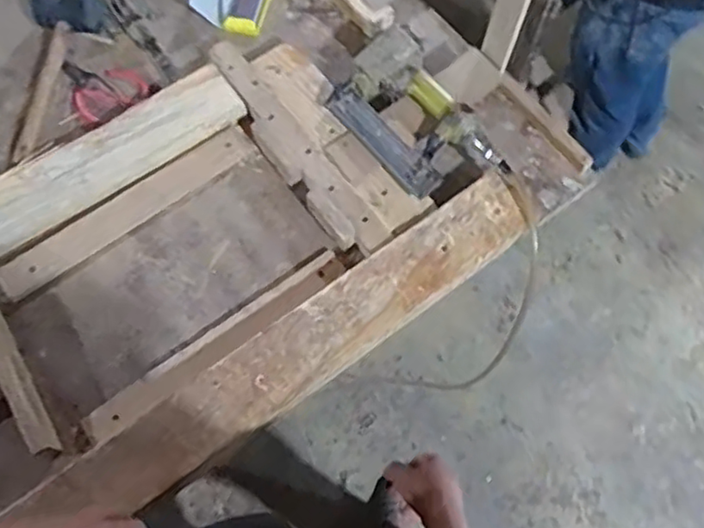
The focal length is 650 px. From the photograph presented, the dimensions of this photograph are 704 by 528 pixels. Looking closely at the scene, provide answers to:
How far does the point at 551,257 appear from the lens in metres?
1.62

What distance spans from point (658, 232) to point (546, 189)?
86.4cm

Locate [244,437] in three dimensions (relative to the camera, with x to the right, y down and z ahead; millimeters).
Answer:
(-128, 208, 784)

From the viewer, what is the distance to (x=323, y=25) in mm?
1052

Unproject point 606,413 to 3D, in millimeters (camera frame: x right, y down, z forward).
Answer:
(604, 354, 1530)

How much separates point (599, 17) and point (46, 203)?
0.94m

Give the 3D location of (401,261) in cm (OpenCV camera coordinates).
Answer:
(6.5, -0.3, 85.0)

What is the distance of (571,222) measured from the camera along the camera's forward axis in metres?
1.68

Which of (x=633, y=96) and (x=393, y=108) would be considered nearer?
(x=393, y=108)

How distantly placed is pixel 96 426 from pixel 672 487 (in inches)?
49.68

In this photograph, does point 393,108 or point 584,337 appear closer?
point 393,108

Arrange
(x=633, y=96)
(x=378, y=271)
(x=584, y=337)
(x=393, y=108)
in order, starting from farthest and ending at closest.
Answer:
(x=584, y=337), (x=633, y=96), (x=393, y=108), (x=378, y=271)

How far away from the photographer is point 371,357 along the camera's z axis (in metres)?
1.53

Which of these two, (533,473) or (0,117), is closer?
(0,117)

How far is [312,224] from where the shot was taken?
35.66 inches

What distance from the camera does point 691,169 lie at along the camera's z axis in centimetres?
168.7

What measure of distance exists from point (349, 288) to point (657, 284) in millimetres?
1066

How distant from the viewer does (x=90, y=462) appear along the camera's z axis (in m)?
0.76

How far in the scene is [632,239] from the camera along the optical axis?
1.64 metres

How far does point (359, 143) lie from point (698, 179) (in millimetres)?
1168

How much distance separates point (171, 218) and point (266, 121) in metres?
0.19

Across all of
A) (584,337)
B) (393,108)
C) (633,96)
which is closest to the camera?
(393,108)

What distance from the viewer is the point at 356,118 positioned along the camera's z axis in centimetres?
90.8
